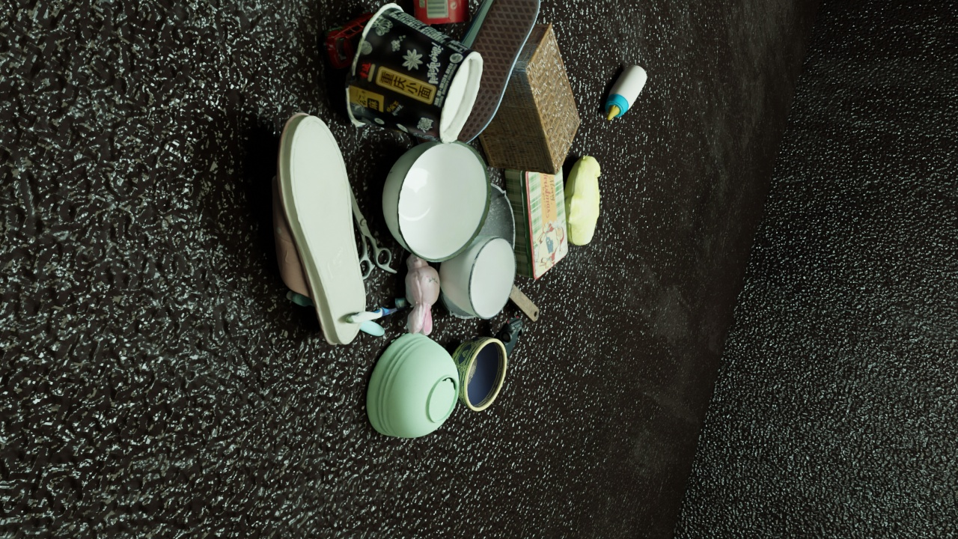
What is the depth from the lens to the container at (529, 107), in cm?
98.2
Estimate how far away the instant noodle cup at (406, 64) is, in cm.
75.9
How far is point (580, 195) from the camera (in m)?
1.24
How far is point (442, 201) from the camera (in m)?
0.83
